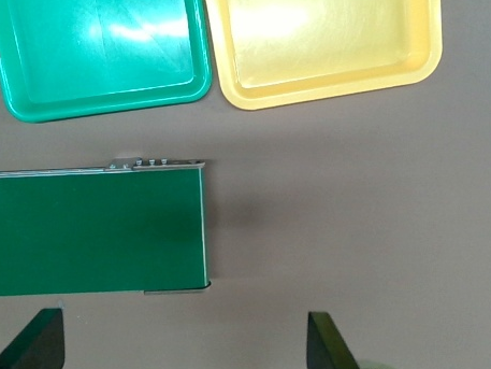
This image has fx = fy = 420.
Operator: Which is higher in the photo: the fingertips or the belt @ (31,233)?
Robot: The belt @ (31,233) is higher in the photo.
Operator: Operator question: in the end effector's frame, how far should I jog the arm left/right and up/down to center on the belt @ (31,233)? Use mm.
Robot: It's 203 millimetres left and 52 millimetres down in the gripper's frame.
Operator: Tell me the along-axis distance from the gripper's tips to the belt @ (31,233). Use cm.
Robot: Around 32.1 centimetres to go.
